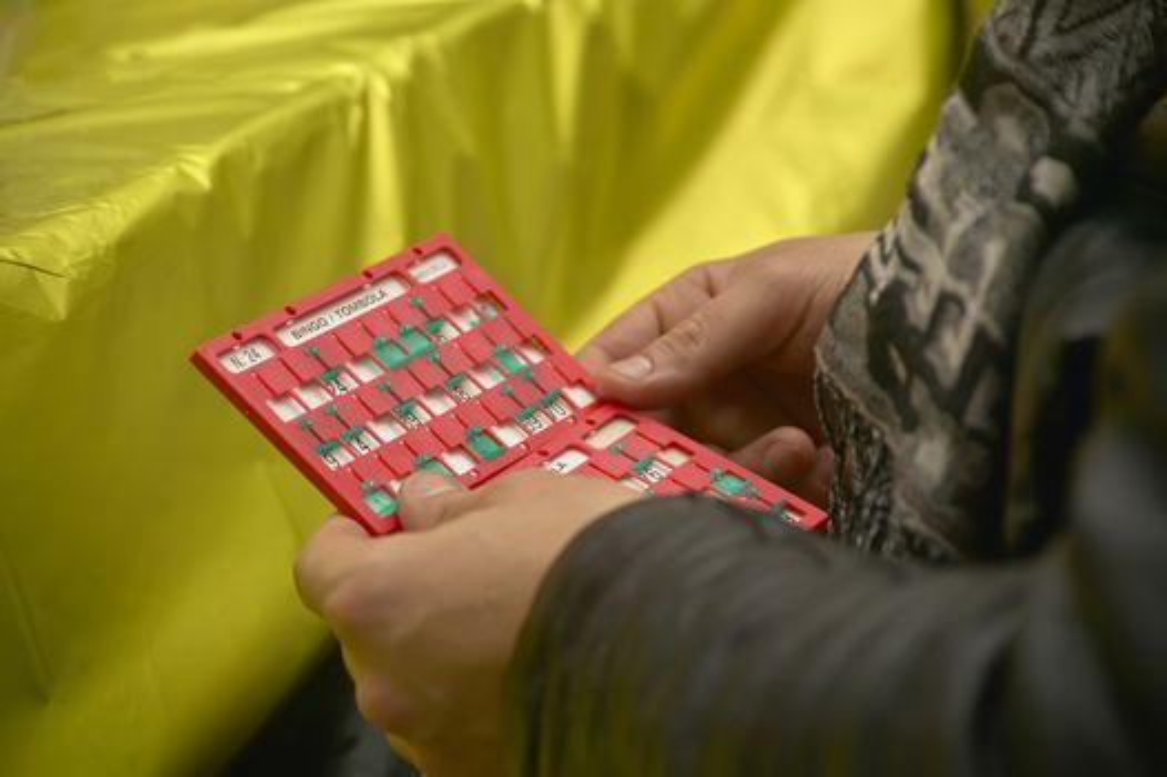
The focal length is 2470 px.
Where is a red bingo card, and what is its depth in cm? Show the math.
Pixel: (449, 394)
Endpoints: (205, 345), (822, 513)
Size in pixels = sqrt((822 - 205)^2 + (513 - 345)^2) = 639 px
True size ≈ 21.0 cm
Distance = focal length * true size / size in pixels = 2470 * 21.0 / 639 = 81.2 cm
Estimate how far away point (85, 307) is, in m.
0.789
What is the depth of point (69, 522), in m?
0.796
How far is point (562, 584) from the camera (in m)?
0.647
